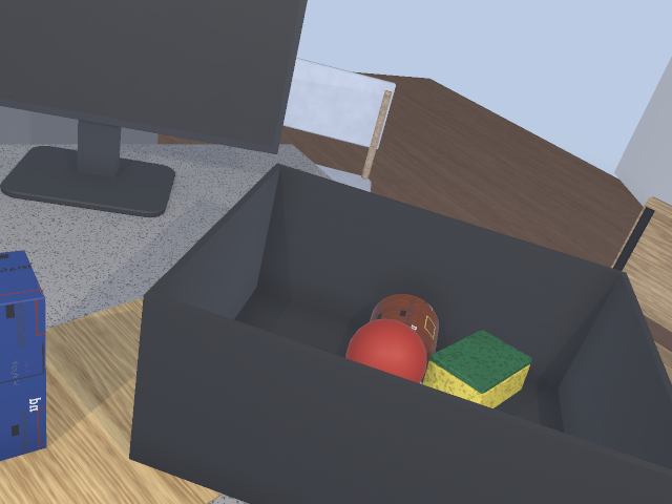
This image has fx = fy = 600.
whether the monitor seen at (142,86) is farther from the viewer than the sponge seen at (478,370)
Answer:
Yes.
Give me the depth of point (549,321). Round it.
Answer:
69 cm.
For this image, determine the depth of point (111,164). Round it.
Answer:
90 cm.
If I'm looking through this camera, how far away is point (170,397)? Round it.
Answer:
46 cm.
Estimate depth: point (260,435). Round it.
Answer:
46 cm.
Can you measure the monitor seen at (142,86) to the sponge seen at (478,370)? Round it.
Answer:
60 cm.
